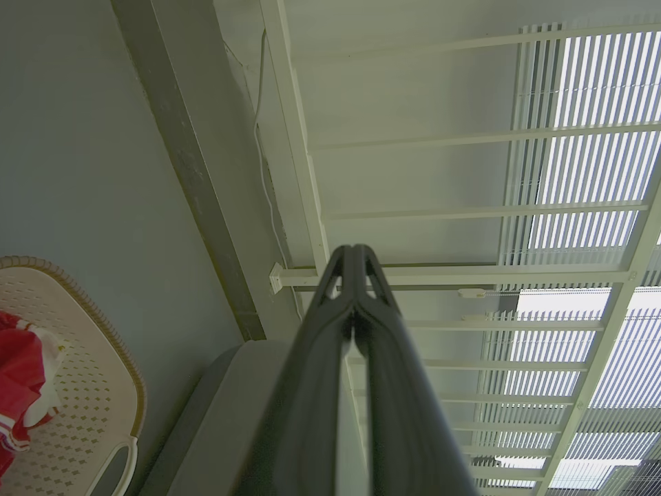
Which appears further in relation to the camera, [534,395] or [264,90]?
[534,395]

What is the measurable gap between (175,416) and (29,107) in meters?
0.600

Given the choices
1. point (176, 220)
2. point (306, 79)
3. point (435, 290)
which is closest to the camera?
point (176, 220)

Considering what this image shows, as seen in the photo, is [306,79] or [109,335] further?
[306,79]

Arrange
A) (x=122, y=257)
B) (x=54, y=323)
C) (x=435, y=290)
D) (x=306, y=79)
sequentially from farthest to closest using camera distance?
(x=435, y=290) > (x=306, y=79) > (x=122, y=257) > (x=54, y=323)

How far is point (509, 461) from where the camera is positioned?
1.438 m

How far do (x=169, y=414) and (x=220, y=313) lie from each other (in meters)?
0.264

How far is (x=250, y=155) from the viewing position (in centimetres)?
92.0

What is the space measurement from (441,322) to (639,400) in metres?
1.010

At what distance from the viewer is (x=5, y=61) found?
40.2 centimetres

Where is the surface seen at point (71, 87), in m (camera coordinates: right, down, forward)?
(-0.392, -0.242, 0.491)

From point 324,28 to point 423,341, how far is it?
1.027m

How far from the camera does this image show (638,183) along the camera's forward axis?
0.794 meters

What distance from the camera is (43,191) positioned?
45.5cm

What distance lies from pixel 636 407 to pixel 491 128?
53.46 inches

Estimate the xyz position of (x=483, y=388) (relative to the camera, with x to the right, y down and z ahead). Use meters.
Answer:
(0.578, 0.532, 1.253)

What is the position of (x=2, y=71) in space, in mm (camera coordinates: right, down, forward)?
(-413, -222, 399)

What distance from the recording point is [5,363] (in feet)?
1.135

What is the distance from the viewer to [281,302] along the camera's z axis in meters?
1.115

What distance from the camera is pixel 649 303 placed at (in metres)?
1.071

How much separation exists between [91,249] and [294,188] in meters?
0.662

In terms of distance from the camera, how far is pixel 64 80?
0.480 meters
